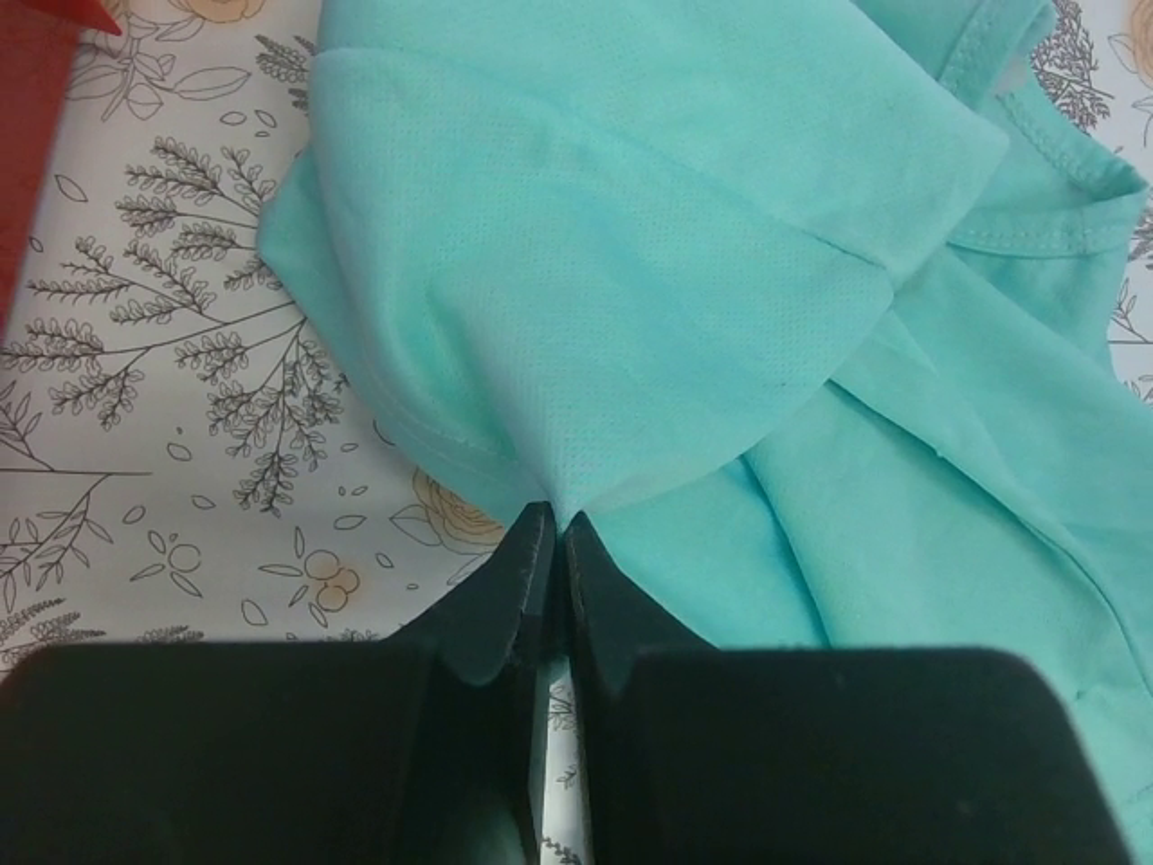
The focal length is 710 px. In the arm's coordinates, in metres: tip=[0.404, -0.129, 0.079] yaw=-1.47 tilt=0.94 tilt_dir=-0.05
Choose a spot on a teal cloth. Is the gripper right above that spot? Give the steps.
Teal cloth: at (739, 280)
Where the gripper would land: (520, 510)
Error right in the picture ≈ 0.054 m
Error up in the picture ≈ 0.062 m
Picture right, in the arm's axes = (cos(yaw), sin(yaw)) = (cos(-1.47), sin(-1.47)) = (0.101, -0.995)
Picture up, in the arm's axes = (-sin(yaw), cos(yaw)) = (0.995, 0.101)
Move = error right × picture right + error up × picture up = 0.054 × (0.101, -0.995) + 0.062 × (0.995, 0.101) = (0.067, -0.047) m
Target = tip + move = (0.404, -0.129) + (0.067, -0.047) = (0.471, -0.176) m
Length of the move = √(0.067² + (-0.047)²) = 0.082 m
Lined up (within 0.02 m)? 0.082 ≥ 0.02, so no
